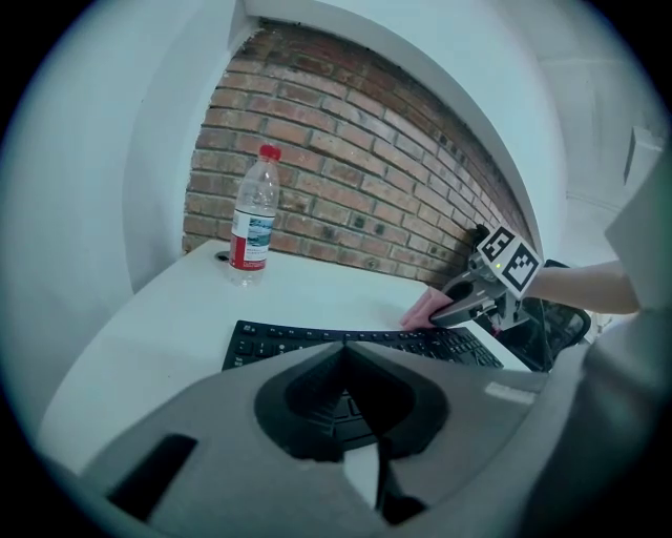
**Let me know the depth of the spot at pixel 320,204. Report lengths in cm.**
42.8 cm

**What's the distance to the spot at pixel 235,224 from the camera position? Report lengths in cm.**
20.8 cm

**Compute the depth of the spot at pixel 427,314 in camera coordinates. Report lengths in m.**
0.243 m

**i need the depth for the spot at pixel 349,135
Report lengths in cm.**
37.0 cm

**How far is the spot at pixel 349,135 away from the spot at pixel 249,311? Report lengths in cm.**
49.0 cm

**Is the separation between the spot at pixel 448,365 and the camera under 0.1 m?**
yes

